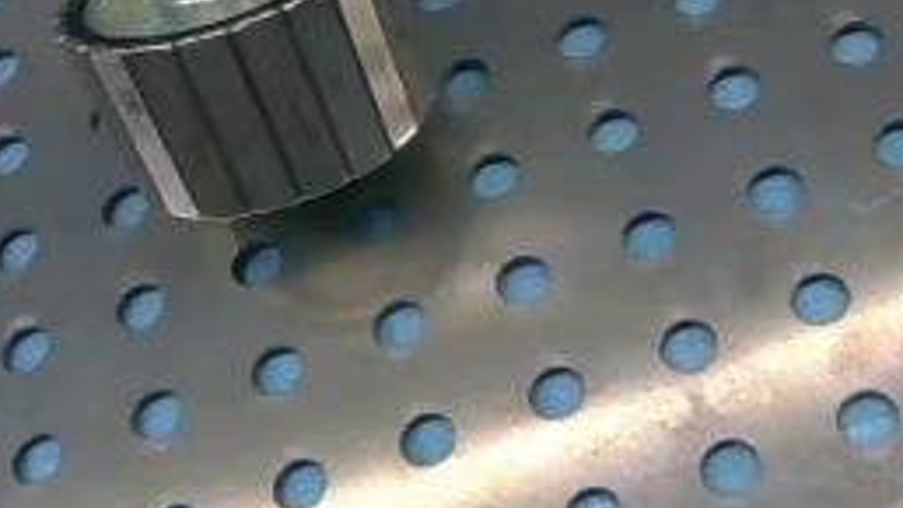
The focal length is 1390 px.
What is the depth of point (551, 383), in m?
0.19
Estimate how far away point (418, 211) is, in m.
0.21
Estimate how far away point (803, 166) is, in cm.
19.9
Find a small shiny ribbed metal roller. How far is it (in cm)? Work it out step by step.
Location: (250, 64)
Opposite edges: (116, 111), (386, 13)
Apparent size = √((386 - 116)² + (111 - 13)²) = 287 px
Actual size ≈ 3.9 cm
Depth = focal length · actual size / apparent size = 1390 · 3.9 / 287 = 18.9 cm
